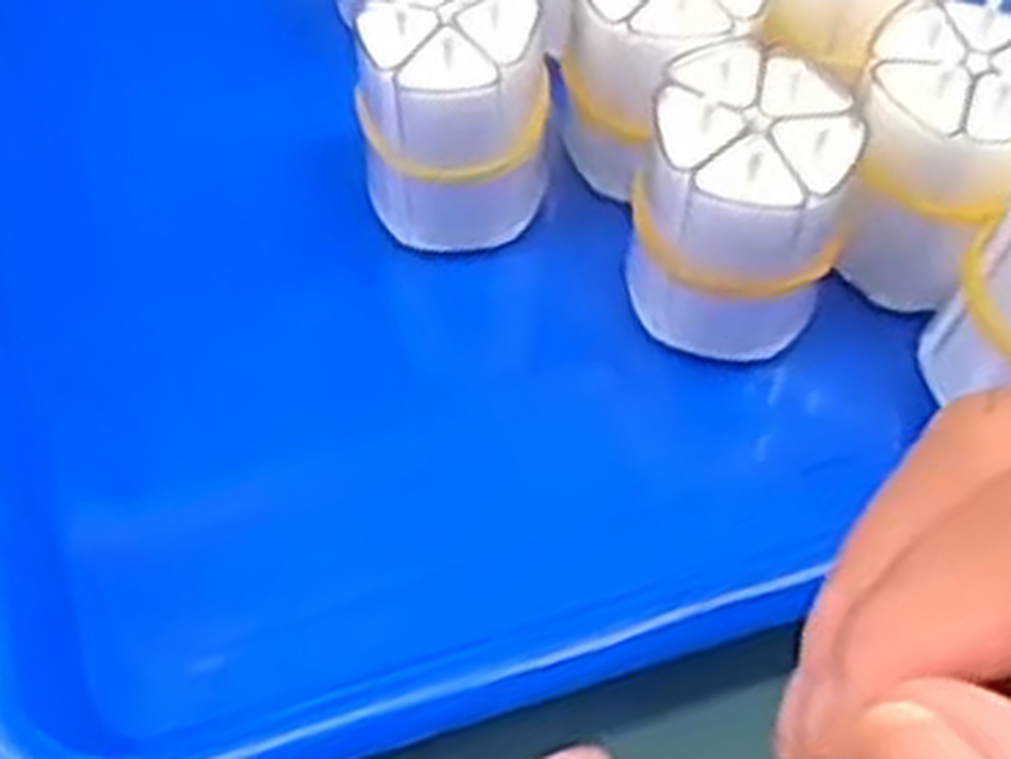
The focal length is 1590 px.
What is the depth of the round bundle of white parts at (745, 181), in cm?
31.0
